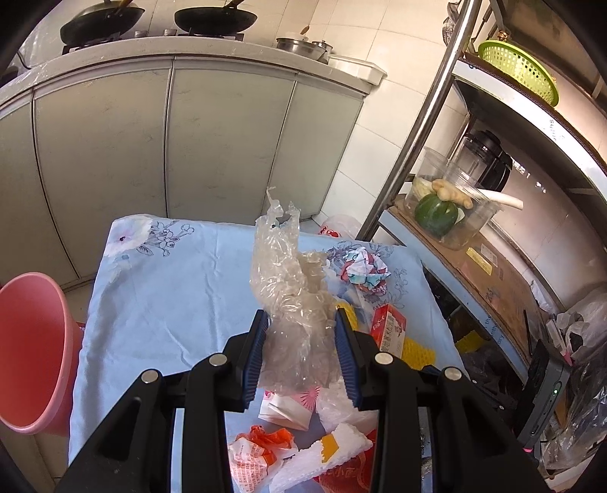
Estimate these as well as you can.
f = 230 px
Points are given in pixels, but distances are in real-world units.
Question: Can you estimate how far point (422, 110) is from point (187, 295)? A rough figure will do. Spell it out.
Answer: fifty-two centimetres

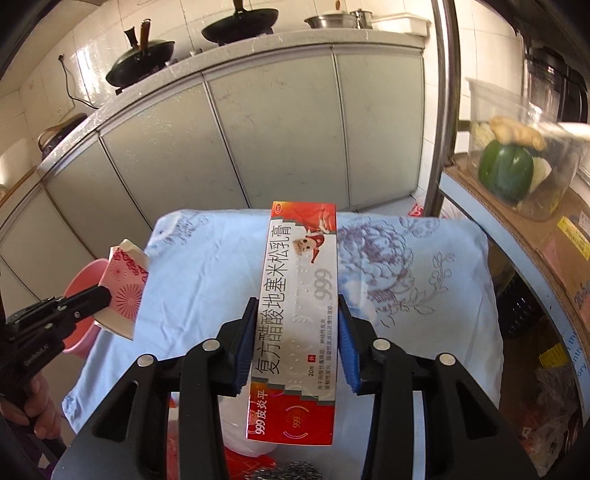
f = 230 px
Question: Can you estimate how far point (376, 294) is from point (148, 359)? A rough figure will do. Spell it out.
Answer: twenty-one centimetres

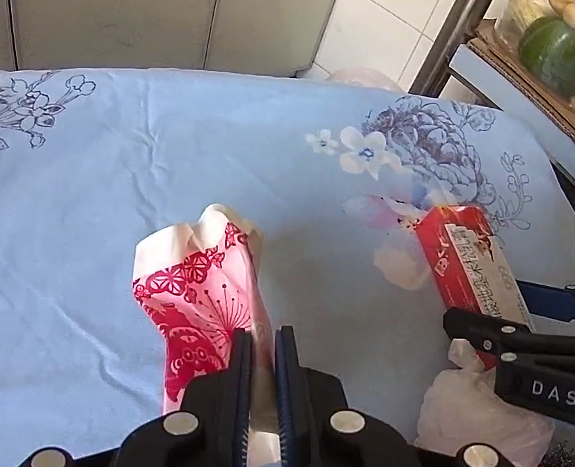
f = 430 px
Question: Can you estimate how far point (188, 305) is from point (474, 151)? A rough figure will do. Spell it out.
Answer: twenty-nine centimetres

